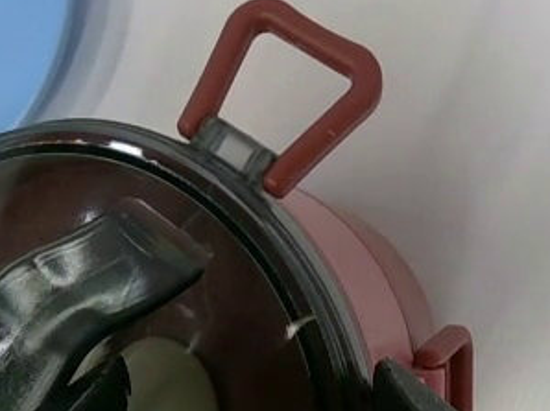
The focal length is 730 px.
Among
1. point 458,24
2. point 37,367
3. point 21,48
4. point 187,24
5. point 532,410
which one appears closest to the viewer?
point 37,367

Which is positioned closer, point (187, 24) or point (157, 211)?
point (157, 211)

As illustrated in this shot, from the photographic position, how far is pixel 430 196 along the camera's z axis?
0.311 m

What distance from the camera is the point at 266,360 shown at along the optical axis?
151 mm

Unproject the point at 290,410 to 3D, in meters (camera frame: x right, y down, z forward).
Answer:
(0.003, 0.043, 0.149)

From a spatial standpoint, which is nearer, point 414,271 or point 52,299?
point 52,299

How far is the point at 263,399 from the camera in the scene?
15.2 cm

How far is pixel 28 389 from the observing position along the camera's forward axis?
13.1 cm

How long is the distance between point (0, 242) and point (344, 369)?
0.086m

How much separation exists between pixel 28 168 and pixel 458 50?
20.8 centimetres

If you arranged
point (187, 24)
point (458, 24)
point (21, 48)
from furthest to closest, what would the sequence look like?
point (21, 48), point (187, 24), point (458, 24)

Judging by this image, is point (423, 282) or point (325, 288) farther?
point (423, 282)

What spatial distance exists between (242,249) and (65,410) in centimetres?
5.6

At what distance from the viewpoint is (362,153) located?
1.058 ft

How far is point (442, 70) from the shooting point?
315 mm

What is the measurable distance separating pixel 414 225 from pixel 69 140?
187 millimetres

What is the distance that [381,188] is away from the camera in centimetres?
31.9

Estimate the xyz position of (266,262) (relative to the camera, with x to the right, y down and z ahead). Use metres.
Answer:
(-0.002, 0.012, 0.147)

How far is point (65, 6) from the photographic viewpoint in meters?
0.359

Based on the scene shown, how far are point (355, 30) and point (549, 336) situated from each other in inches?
6.12

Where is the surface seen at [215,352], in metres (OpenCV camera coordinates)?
(-0.013, 0.032, 0.157)

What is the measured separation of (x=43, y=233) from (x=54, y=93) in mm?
228

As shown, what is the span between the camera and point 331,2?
0.333 meters
